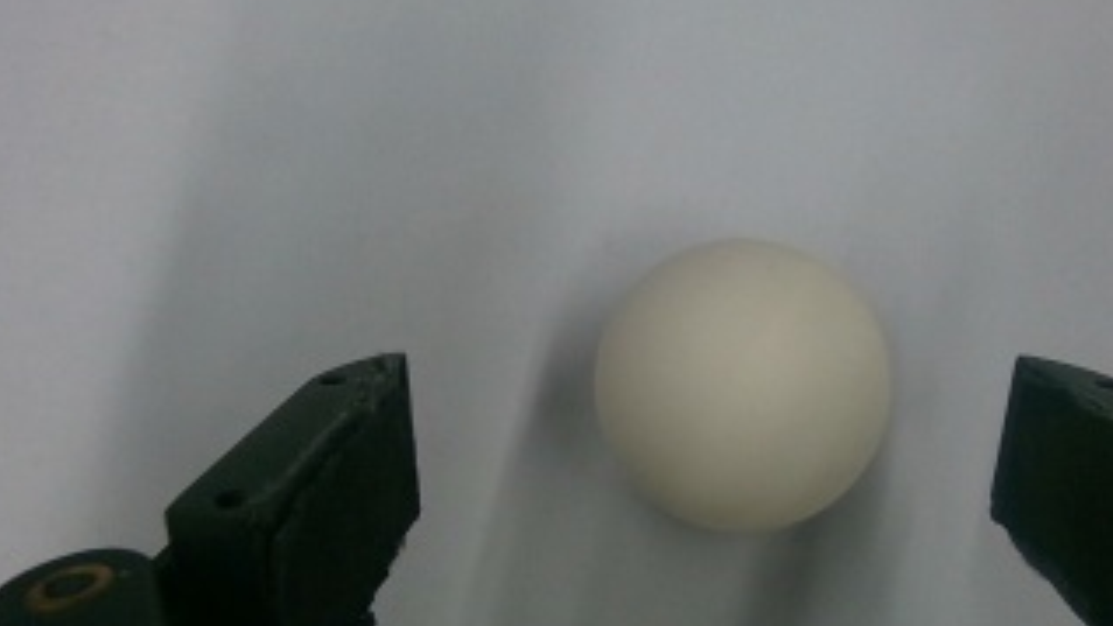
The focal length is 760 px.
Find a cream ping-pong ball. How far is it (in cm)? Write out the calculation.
Pixel: (743, 386)
Endpoints: (640, 283), (845, 488)
Apparent span = sqrt((845 - 640)^2 + (488 - 283)^2) = 290 px
Physical span: about 3.8 cm
Distance = focal length * physical span / apparent span = 760 * 3.8 / 290 = 10.0 cm
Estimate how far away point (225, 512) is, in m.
0.06
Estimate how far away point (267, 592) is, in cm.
6.4
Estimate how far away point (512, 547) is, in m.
0.13
